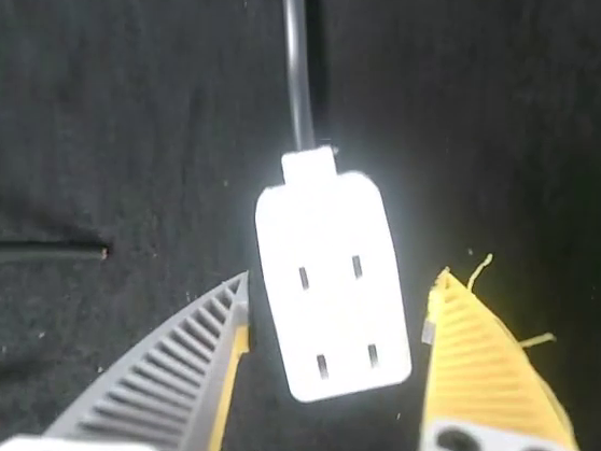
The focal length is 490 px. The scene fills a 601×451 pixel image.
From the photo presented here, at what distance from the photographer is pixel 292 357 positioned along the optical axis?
0.12 metres

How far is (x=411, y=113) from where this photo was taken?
122 mm

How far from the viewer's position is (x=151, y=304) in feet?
0.42

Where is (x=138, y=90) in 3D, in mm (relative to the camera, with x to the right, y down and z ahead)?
(-39, -32, 117)

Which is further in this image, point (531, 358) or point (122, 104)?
point (531, 358)

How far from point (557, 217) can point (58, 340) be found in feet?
0.44

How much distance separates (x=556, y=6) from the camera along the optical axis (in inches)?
4.66

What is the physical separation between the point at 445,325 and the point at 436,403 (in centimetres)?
2.4

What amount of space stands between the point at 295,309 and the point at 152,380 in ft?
0.13

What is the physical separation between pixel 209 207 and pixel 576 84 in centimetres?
9.7

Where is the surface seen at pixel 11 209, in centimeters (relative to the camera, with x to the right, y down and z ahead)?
(-7.1, -0.4, 12.2)

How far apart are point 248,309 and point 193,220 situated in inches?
1.07

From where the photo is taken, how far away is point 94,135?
11.9 centimetres

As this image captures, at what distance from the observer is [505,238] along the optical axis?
13.1 centimetres

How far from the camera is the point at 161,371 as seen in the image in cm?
9.1

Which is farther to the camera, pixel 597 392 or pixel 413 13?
pixel 597 392

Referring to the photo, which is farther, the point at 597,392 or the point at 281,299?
the point at 597,392

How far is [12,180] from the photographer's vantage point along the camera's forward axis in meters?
0.12

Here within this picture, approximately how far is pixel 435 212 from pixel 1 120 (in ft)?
0.36

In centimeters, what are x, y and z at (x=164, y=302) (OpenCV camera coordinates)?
(-3.6, 2.0, 12.9)

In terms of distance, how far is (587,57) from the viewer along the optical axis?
0.12 metres
